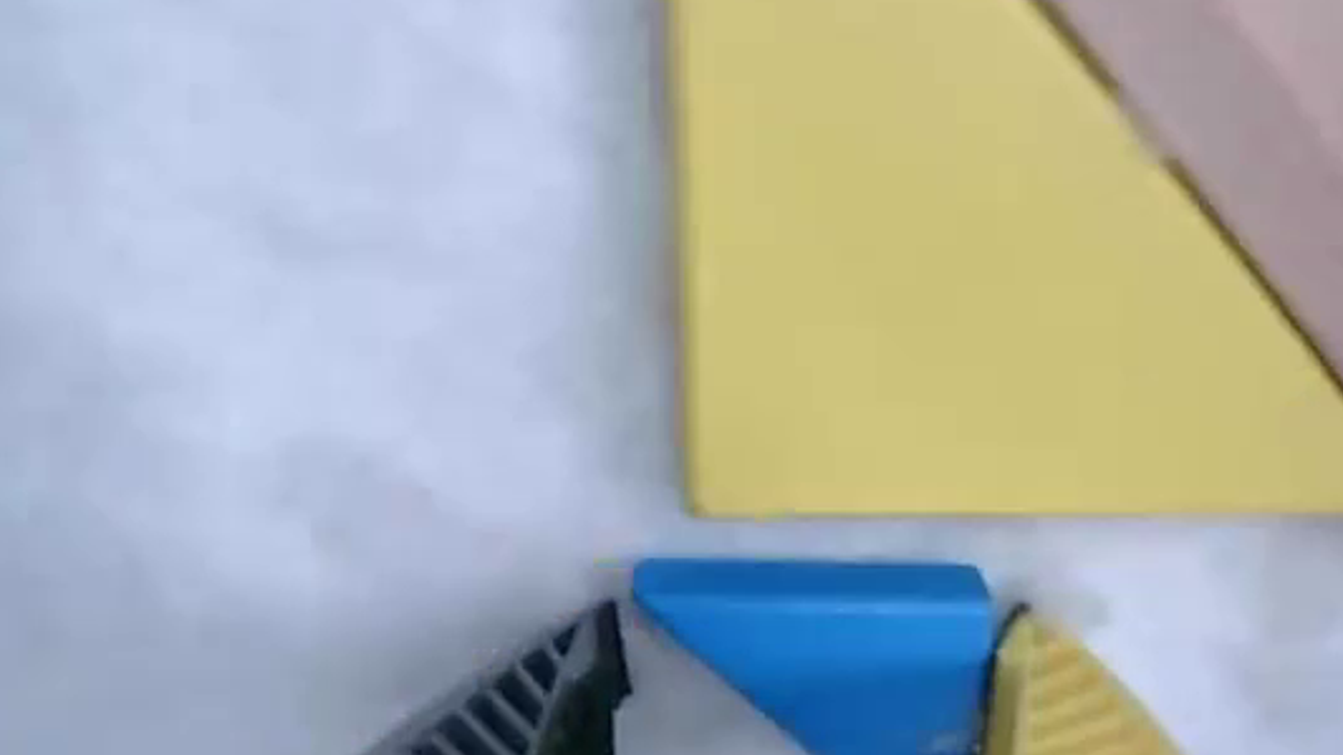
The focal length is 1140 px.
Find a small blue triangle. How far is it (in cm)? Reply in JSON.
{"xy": [839, 688], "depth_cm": 11.1}
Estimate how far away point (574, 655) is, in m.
0.11
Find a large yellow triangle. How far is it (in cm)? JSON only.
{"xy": [927, 271], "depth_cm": 9.2}
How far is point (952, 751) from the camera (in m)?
0.11
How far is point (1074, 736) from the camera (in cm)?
10.0
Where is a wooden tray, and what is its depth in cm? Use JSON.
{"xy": [1281, 46], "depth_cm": 8.7}
